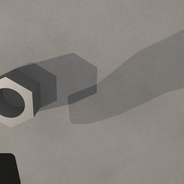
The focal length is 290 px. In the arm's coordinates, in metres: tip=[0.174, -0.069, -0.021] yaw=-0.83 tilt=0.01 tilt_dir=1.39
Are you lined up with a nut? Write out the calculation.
Nut: pixel (6, 109)
Spot straight below the gripper: (136, 124)
Error right in the picture ≈ -0.054 m
Error up in the picture ≈ 0.010 m
Picture right, in the arm's axes = (cos(yaw), sin(yaw)) = (cos(-0.83), sin(-0.83)) = (0.675, -0.738)
Picture up, in the arm's axes = (-sin(yaw), cos(yaw)) = (0.738, 0.675)
Move = error right × picture right + error up × picture up = -0.054 × (0.675, -0.738) + 0.010 × (0.738, 0.675) = (-0.029, 0.047) m
New position = tip + move = (0.174, -0.069) + (-0.029, 0.047) = (0.145, -0.022) m
Length of the move = √((-0.029)² + 0.047²) = 0.055 m
Lined up (within 0.02 m)? 0.055 ≥ 0.02, so no
